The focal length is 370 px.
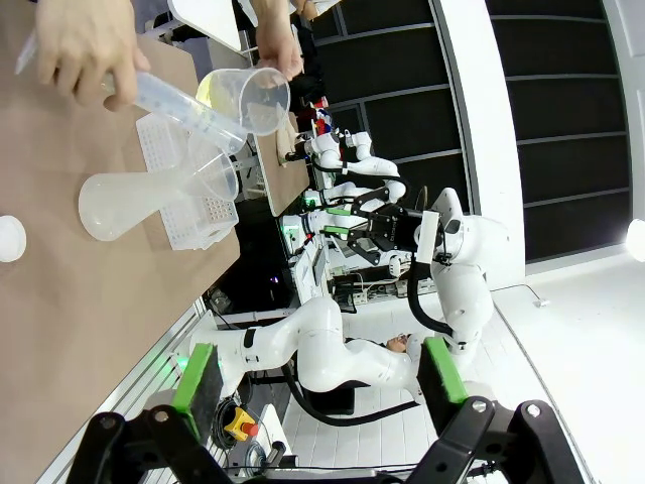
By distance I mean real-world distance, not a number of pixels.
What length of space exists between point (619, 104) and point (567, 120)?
110.8 centimetres

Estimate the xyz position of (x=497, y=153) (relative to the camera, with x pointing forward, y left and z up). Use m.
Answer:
(4.368, -2.345, 1.261)

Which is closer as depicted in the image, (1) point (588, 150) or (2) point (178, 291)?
(2) point (178, 291)

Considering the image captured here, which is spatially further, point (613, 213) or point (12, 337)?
point (613, 213)

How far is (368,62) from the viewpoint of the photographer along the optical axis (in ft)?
14.812

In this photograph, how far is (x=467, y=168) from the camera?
4681 millimetres

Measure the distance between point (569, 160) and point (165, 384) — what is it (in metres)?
5.507

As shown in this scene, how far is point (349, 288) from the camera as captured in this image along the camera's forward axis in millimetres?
4376

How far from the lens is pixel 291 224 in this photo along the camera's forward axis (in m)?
2.034

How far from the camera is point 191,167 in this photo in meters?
0.456

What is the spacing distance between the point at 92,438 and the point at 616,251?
21.115 ft

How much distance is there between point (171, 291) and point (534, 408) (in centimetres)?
66.7

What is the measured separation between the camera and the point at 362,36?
4.397 meters

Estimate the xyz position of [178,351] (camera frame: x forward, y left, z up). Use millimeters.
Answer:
(837, 354, -256)

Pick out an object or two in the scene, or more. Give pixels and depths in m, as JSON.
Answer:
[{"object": "flask", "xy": [116, 204], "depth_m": 0.453}]

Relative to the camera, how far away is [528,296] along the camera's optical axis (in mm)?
4232

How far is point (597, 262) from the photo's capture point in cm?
439.1

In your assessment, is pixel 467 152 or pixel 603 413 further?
pixel 467 152
